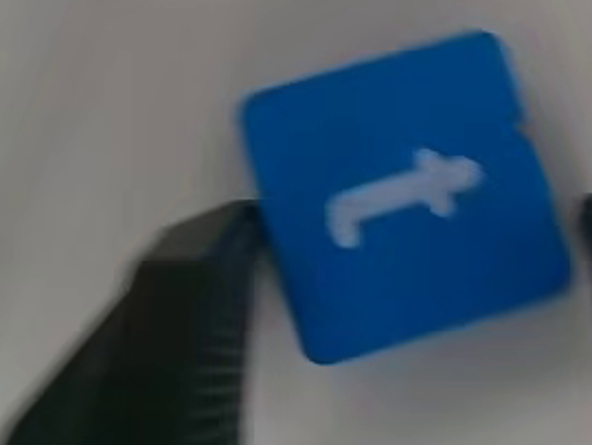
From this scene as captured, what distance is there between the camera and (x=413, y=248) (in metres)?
0.095

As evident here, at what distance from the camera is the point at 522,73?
0.105 m

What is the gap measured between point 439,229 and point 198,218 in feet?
0.088

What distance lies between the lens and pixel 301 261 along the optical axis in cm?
9.6

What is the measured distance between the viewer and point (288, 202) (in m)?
0.097

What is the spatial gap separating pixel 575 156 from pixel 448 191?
0.019 meters

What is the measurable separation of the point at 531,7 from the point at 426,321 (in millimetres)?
42

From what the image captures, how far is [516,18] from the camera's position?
10.5 centimetres

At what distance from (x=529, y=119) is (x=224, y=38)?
0.039 meters

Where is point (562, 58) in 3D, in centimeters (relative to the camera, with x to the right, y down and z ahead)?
(3.3, -2.1, 10.4)

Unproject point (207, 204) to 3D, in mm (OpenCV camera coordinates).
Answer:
(-11, -2, 107)

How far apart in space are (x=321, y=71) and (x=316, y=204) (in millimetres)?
20

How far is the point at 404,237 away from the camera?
95 mm

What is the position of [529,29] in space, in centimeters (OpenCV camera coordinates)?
(2.9, -2.4, 10.5)

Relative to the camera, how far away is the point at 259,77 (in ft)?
0.352

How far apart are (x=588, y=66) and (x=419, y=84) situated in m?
0.023

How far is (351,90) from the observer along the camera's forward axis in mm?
98

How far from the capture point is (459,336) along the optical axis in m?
0.103
